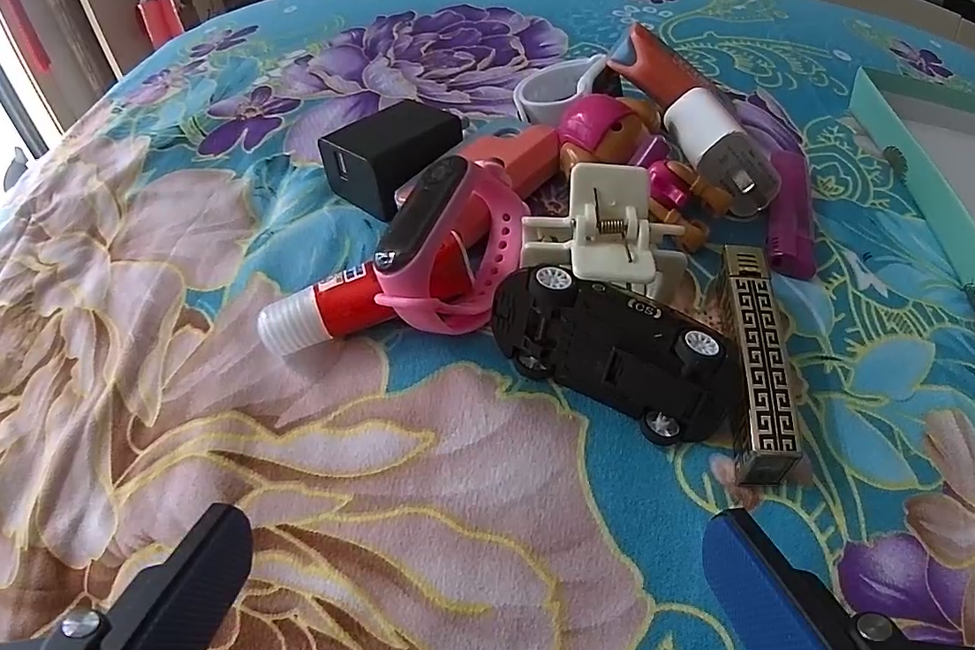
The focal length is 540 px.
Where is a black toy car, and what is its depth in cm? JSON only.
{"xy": [618, 346], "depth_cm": 14.4}
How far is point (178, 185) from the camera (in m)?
0.256
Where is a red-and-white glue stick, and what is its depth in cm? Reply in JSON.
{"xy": [338, 306], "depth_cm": 17.5}
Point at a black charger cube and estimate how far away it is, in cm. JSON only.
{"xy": [373, 155], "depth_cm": 20.2}
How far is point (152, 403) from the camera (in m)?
0.180
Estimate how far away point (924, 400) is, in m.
0.143
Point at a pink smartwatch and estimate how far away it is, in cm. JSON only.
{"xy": [451, 183], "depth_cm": 15.7}
